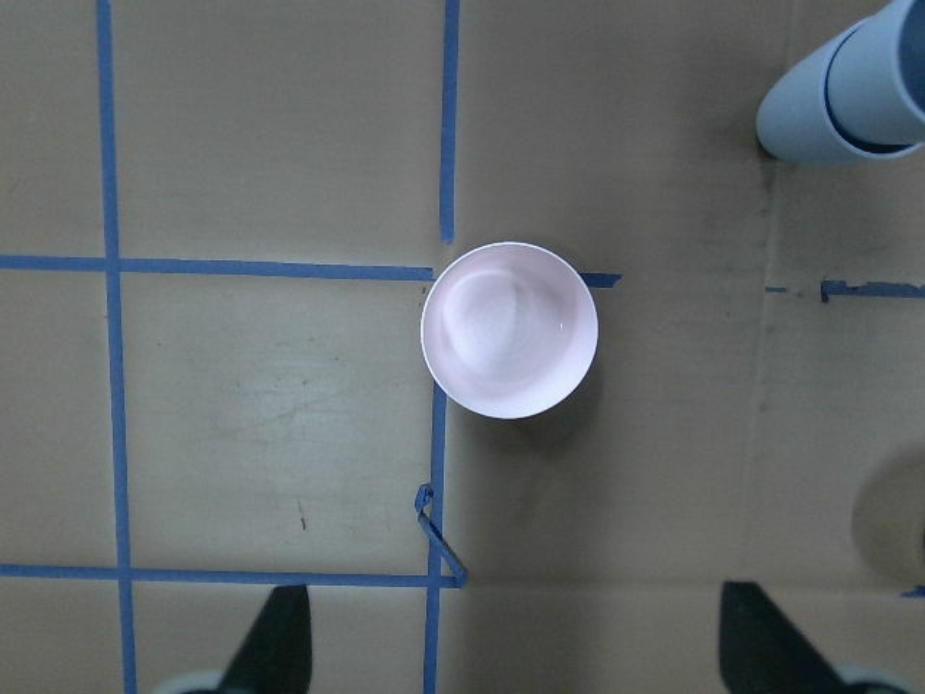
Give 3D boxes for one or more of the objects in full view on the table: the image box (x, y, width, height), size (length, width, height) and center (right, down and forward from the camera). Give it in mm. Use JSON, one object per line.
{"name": "white bowl", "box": [421, 241, 177, 178], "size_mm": [118, 115, 42], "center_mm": [31, -13, 473]}

